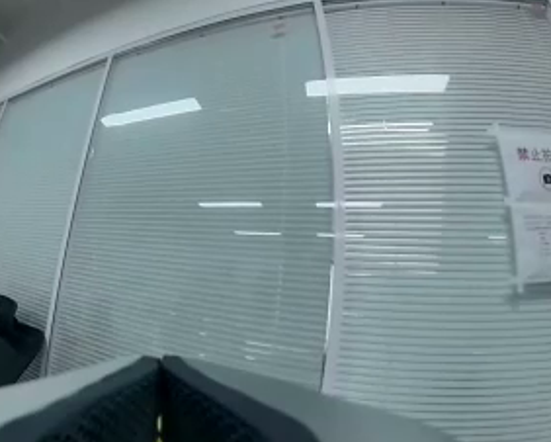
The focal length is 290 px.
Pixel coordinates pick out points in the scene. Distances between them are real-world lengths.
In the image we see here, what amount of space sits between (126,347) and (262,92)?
1.096 meters

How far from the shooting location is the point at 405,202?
935 millimetres

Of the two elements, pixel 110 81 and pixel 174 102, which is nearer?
pixel 174 102

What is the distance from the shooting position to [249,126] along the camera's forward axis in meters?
1.085

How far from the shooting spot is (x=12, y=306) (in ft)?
2.869

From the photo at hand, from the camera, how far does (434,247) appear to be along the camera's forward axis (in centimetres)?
89.1

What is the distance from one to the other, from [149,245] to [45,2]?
9.401 feet

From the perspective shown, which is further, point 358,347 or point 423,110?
point 423,110

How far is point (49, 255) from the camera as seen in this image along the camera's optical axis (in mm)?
1073

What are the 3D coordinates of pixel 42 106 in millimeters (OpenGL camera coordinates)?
(-1419, 755, -1380)

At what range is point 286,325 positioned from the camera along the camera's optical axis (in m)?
0.889

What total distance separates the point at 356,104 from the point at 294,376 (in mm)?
897

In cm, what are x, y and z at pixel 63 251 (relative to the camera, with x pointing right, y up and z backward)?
(-91.6, -14.6, -106.4)

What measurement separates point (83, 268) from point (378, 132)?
1233 mm

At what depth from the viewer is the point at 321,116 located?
1.051 metres

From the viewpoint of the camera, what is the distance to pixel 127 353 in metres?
0.918

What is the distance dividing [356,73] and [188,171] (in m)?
0.729

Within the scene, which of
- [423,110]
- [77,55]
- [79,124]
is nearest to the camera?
[423,110]

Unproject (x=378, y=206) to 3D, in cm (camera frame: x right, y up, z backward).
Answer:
(31.3, 4.3, -94.4)

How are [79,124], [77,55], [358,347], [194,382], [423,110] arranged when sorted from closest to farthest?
[194,382], [358,347], [423,110], [79,124], [77,55]

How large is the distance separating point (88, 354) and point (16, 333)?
36.5 cm

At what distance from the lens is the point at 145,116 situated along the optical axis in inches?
46.74
